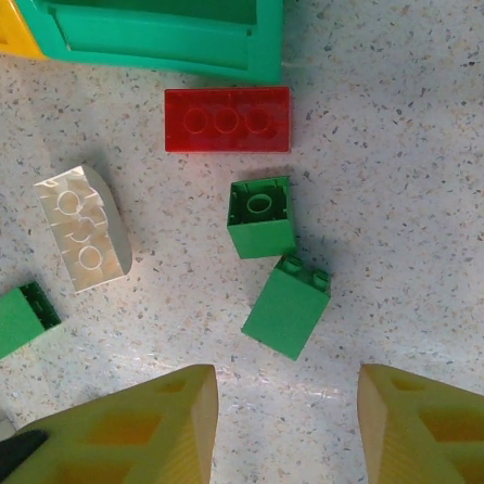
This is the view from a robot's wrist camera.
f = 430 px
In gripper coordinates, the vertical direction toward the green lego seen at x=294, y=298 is down.
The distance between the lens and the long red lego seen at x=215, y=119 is 22cm.
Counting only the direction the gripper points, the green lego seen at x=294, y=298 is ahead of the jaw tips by 10cm.
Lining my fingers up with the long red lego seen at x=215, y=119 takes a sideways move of 4cm left.
